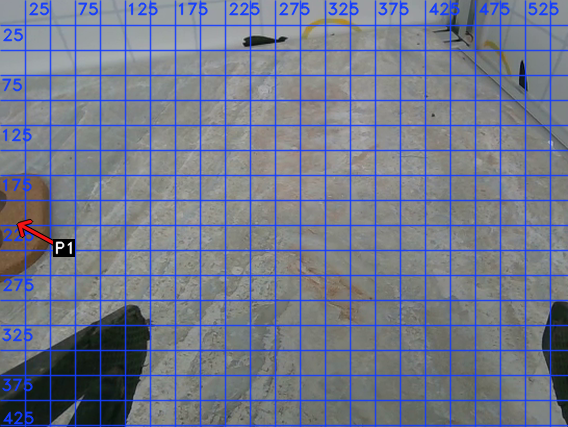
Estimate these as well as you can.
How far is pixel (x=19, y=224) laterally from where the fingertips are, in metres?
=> 0.192 metres left
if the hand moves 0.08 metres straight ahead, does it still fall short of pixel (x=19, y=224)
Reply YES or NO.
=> YES
